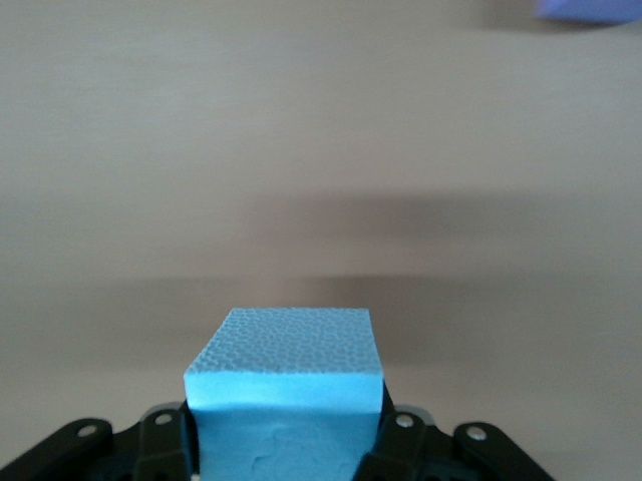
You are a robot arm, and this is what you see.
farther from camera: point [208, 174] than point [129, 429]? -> yes
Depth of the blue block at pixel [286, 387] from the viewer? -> 121 mm
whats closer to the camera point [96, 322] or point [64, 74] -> point [64, 74]
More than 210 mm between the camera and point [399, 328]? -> yes
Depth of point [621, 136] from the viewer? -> 258 mm
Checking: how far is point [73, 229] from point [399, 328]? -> 240 mm
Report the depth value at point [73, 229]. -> 262 mm
